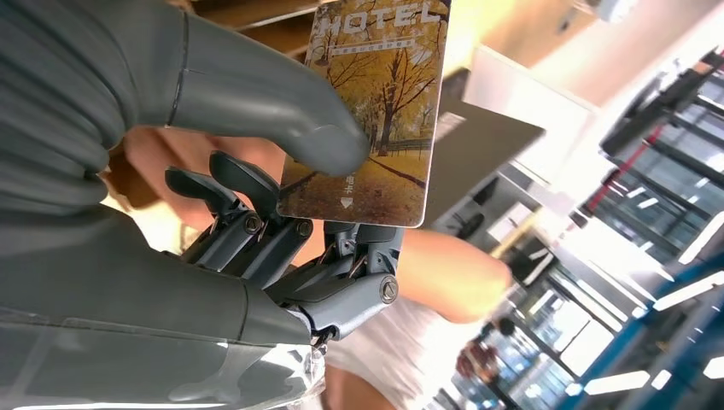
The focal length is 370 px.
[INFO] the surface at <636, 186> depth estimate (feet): 14
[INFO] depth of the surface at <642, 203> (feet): 14
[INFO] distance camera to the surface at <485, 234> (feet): 9
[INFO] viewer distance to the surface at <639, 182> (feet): 14
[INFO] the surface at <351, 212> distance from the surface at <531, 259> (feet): 11
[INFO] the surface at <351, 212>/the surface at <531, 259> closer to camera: surface at <351, 212>
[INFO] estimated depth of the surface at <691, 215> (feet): 14
